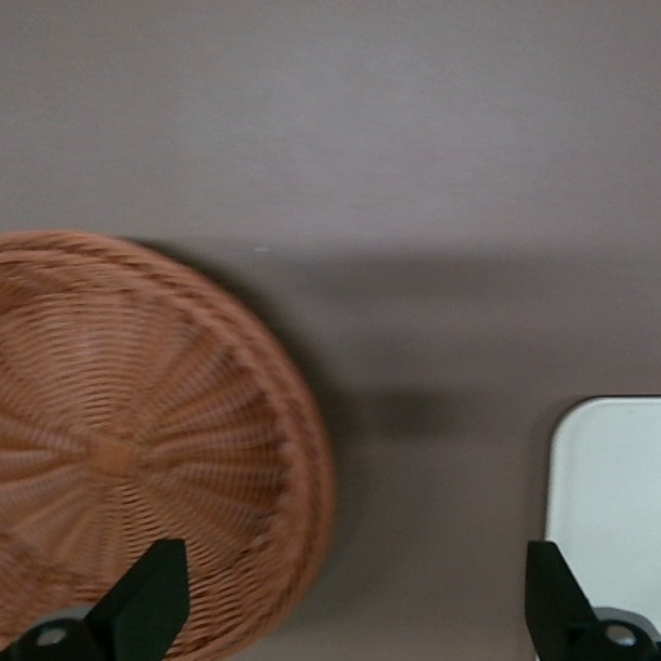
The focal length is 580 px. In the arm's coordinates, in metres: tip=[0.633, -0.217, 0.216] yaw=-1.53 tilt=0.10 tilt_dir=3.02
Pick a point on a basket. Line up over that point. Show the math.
Basket: at (114, 411)
Going straight down, the gripper lands at: (388, 358)
Offset right in the picture ~ -0.178 m
Offset up in the picture ~ -0.032 m
Picture right, in the arm's axes = (cos(yaw), sin(yaw)) = (cos(-1.53), sin(-1.53)) = (0.041, -0.999)
Picture up, in the arm's axes = (-sin(yaw), cos(yaw)) = (0.999, 0.041)
Move = offset right * picture right + offset up * picture up = -0.178 * (0.041, -0.999) + (-0.032) * (0.999, 0.041) = (-0.039, 0.177) m
Goal = tip + move = (0.633, -0.217) + (-0.039, 0.177) = (0.594, -0.040) m
Length of the move = sqrt((-0.039)**2 + 0.177**2) = 0.181 m
Lined up to begin with (within 0.02 m)? 0.181 >= 0.02, so no
